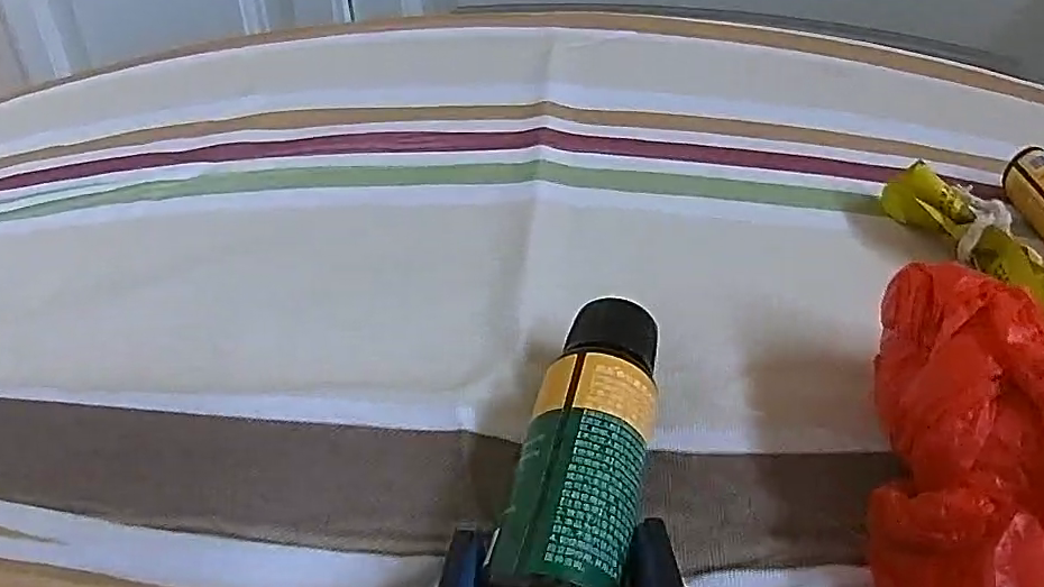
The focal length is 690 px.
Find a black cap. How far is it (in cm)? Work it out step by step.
Pixel: (614, 330)
Edges: (575, 319), (657, 342)
Size in the image = sqrt((657 - 575)^2 + (342 - 319)^2) = 85 px
Actual size: about 1.8 cm
Depth = focal length * actual size / size in the image = 690 * 1.8 / 85 = 14.6 cm
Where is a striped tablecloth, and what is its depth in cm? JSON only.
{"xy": [97, 299], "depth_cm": 17.4}
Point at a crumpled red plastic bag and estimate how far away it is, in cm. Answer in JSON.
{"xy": [983, 478], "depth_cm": 10.4}
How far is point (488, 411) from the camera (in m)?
0.149
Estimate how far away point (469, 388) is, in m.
0.152
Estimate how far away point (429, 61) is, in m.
0.261
